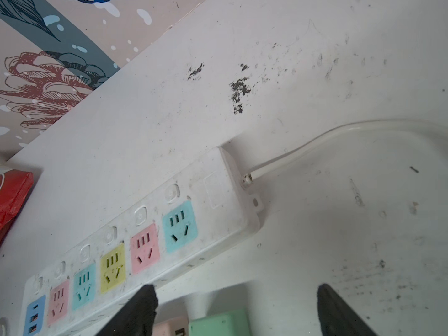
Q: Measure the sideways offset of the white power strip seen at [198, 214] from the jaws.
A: 3 cm to the left
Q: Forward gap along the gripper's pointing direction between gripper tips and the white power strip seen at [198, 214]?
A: Approximately 9 cm
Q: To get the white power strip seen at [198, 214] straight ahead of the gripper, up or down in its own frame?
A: Down
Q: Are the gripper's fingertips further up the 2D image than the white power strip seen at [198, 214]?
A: No
